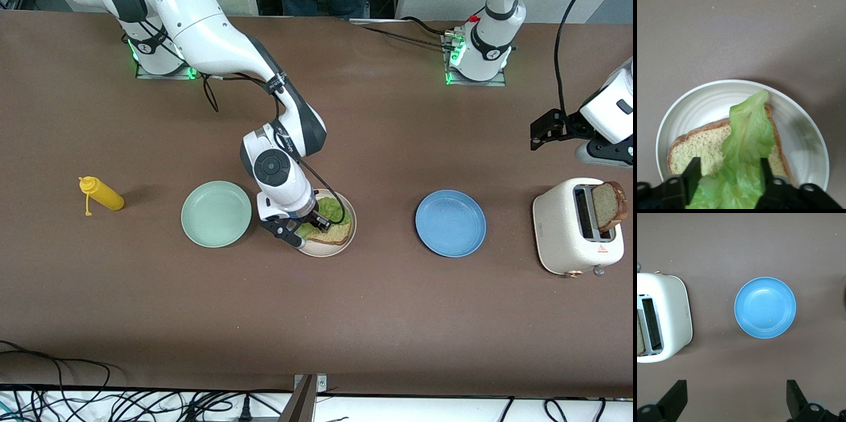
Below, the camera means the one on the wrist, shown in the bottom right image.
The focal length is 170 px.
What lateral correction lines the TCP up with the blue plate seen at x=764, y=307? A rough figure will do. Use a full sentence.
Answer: The lateral offset of the blue plate seen at x=764, y=307 from the gripper fingertips is 6 cm right.
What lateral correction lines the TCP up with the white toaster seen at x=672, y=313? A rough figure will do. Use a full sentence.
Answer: The lateral offset of the white toaster seen at x=672, y=313 from the gripper fingertips is 18 cm left.
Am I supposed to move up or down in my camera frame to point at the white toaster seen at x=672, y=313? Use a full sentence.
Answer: In this camera frame, the fingers aim at the white toaster seen at x=672, y=313 once they move up.
